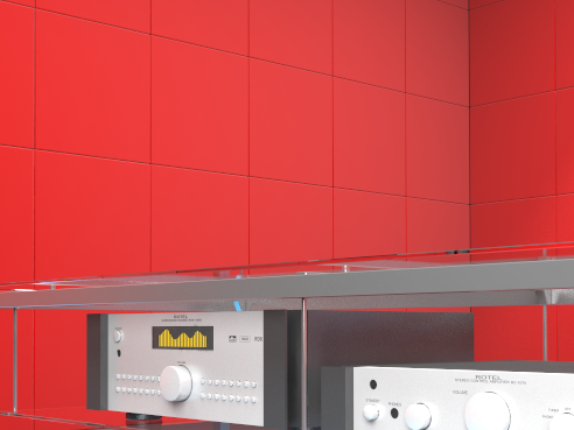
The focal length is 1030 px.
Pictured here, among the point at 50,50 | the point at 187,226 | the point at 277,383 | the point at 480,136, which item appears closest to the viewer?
the point at 277,383

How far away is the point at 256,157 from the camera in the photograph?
14.3 ft

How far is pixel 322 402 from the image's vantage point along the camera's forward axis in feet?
3.79

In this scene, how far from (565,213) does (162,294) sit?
3888 mm

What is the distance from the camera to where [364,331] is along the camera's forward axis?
1301 mm

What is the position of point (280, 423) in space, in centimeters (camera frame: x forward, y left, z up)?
(120, 1, -25)

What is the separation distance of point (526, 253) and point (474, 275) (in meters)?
0.05

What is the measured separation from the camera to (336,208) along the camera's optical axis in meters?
4.67

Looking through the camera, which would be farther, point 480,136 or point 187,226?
point 480,136

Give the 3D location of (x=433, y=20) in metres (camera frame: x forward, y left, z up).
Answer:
(5.25, -0.72, 0.96)

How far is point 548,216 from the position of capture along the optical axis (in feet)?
16.4

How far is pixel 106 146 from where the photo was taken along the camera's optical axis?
3.85 m

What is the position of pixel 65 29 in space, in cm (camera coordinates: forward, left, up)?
(378, 80, 67)

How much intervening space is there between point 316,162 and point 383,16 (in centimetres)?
86

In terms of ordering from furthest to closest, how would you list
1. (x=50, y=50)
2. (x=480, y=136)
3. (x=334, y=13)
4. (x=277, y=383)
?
(x=480, y=136) > (x=334, y=13) > (x=50, y=50) > (x=277, y=383)

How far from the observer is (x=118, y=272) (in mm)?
3836

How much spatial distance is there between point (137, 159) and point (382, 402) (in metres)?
2.94

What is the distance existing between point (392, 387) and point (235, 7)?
3.43 meters

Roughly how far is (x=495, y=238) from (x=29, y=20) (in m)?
2.60

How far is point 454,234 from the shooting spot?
5.24 meters

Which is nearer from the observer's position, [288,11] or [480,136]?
[288,11]

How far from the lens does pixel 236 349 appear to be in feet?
4.23

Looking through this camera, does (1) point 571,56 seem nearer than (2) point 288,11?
No
